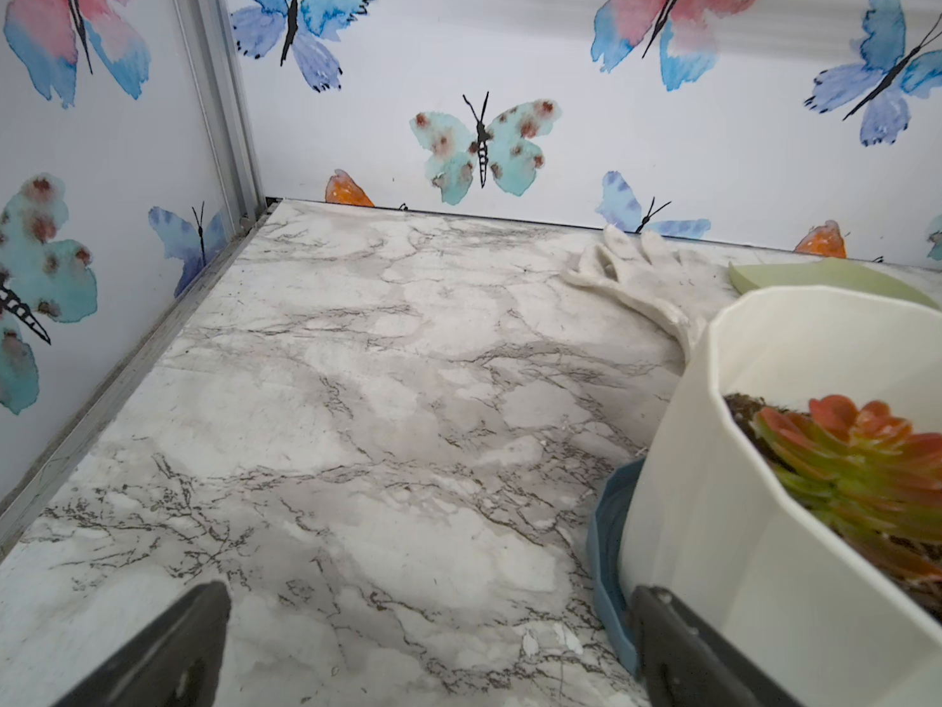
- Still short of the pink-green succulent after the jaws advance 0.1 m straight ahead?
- No.
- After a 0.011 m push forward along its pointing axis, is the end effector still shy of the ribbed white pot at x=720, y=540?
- Yes.
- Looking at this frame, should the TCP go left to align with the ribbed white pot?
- No.
